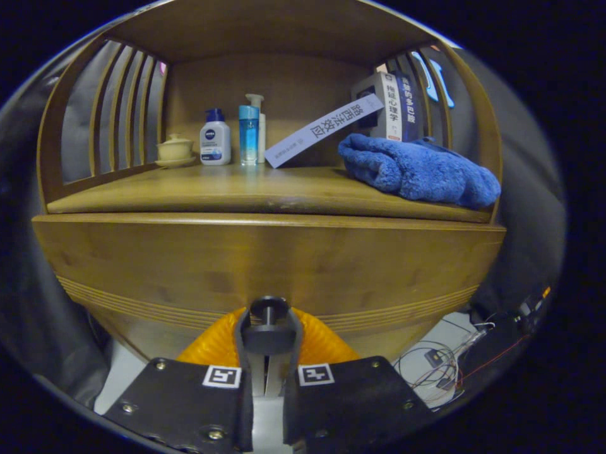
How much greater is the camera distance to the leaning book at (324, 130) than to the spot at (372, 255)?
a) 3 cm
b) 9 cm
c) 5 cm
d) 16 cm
d
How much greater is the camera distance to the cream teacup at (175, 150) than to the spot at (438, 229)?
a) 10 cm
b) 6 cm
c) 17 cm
c
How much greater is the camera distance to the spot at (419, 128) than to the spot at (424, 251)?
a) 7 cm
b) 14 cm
b
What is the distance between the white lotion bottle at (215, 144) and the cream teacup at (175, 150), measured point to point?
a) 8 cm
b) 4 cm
a
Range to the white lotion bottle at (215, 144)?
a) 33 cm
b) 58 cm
a
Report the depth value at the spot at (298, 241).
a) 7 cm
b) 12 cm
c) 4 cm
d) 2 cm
b
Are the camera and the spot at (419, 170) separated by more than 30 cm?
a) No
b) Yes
a
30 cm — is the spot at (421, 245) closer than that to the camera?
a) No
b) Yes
b
